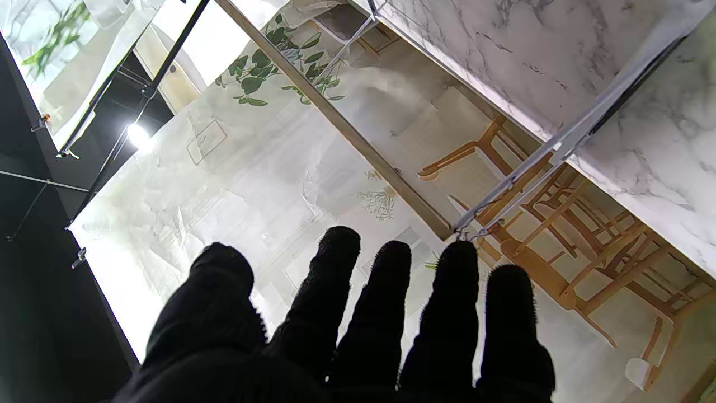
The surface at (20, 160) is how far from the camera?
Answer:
2734 mm
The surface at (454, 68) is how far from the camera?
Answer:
458 mm
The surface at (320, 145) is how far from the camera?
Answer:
784 mm
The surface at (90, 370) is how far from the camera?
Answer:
2231 mm
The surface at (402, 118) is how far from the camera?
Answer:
768 mm
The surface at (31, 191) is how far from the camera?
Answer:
2715 mm
